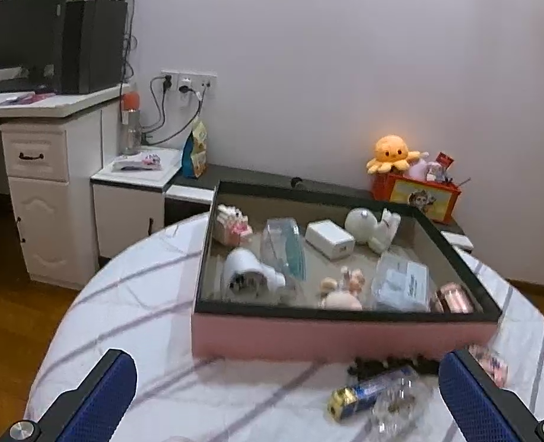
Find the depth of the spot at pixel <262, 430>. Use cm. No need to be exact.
~22 centimeters

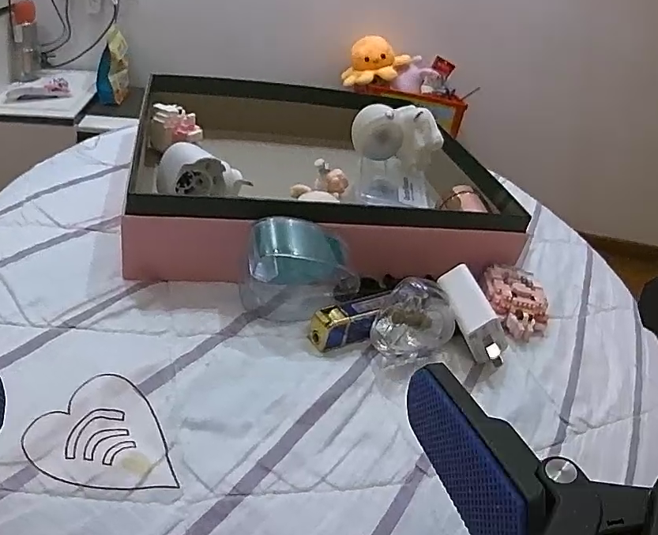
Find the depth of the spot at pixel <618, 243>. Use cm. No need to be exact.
~214 centimeters

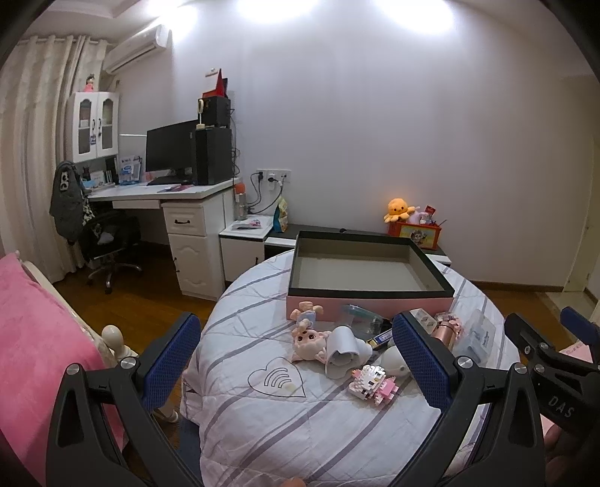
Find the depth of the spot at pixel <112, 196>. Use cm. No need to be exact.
~128 centimeters

